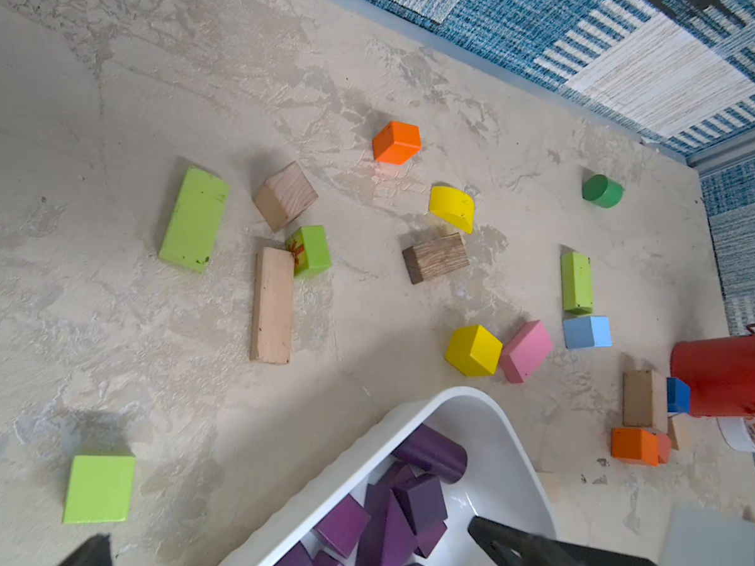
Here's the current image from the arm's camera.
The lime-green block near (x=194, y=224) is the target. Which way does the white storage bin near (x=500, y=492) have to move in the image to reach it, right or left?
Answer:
Left.
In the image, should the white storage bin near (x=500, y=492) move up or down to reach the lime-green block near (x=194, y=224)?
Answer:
Up.
